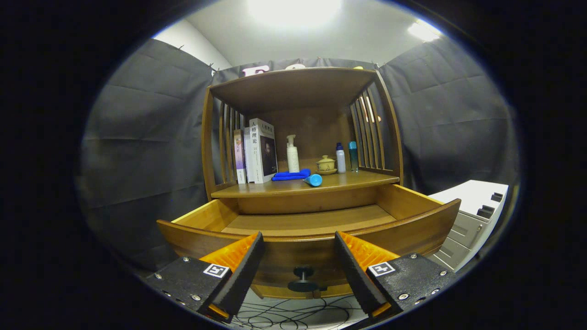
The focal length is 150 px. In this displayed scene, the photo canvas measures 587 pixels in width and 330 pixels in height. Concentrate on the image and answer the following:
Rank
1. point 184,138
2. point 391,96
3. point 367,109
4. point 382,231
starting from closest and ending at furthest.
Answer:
point 382,231 < point 367,109 < point 184,138 < point 391,96

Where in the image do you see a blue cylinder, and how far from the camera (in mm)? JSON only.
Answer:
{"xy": [313, 179], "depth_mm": 376}

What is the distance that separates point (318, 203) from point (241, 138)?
39.7 cm

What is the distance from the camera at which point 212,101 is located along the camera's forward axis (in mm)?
378

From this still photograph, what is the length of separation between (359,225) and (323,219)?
0.368 feet

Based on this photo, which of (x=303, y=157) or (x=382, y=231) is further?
(x=303, y=157)

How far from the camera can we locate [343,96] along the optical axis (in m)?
0.54

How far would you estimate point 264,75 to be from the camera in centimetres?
35.6

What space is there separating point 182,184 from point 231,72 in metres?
1.25

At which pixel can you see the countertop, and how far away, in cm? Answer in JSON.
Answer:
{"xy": [357, 181], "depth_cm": 39.2}

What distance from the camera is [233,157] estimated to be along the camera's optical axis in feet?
1.81

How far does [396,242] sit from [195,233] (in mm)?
270

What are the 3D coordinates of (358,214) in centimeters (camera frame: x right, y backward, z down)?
(18.7, -40.9, 15.0)

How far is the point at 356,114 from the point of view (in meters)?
0.64

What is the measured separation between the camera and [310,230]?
0.36 meters

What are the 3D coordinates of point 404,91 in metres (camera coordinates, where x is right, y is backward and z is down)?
(1.004, -0.925, -0.848)

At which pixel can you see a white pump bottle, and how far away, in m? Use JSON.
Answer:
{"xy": [292, 155], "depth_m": 0.603}

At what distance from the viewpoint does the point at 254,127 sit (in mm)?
516

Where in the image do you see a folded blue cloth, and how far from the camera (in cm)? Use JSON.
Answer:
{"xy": [291, 175], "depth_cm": 56.4}

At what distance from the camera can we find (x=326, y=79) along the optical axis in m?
0.41

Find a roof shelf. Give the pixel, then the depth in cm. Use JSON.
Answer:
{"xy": [293, 85], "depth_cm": 43.9}

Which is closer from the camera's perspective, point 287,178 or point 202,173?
point 287,178
